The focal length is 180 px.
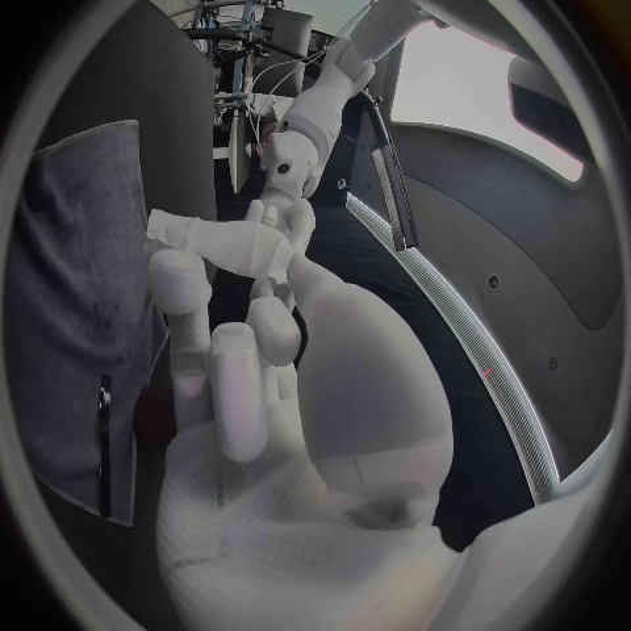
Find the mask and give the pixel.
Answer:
(204, 237)

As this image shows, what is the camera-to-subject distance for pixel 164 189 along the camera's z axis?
23.5 cm

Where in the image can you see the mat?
(72,263)

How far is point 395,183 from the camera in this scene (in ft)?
1.96

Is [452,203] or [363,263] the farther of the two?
[363,263]

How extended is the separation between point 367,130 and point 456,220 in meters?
1.72

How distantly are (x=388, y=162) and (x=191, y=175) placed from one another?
27.32 inches

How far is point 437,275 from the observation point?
146.7 centimetres

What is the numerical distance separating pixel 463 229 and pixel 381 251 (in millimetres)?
1006

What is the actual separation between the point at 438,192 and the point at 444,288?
73.5cm

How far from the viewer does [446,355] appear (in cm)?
123.3

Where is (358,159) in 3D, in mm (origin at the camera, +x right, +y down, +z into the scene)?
(734, -1932, 2298)

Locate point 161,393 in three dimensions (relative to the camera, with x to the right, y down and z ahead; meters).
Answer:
(-0.212, 0.089, 0.188)

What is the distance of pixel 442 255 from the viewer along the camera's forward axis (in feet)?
4.49

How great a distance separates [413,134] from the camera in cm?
130.3

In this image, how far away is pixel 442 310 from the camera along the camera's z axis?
1.47m

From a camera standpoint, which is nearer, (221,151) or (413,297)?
(221,151)

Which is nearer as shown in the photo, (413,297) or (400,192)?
(400,192)

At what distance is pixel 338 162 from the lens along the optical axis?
2359 mm
